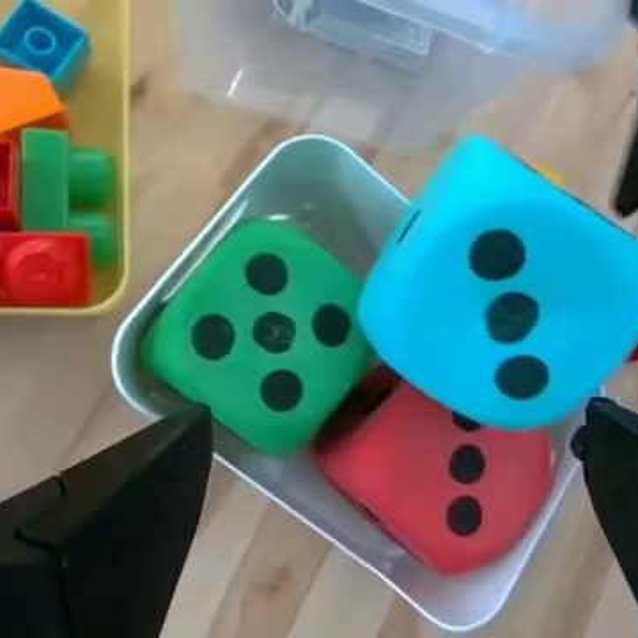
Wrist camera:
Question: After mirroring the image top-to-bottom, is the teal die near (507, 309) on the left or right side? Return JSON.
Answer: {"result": "right"}

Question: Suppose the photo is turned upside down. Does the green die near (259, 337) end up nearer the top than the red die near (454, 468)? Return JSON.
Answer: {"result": "no"}

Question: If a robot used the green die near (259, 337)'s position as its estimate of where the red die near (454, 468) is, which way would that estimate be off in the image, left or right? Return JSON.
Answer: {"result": "left"}

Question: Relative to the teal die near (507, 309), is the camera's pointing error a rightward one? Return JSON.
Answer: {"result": "no"}

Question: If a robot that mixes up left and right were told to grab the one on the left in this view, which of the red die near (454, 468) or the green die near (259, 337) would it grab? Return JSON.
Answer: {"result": "the red die"}

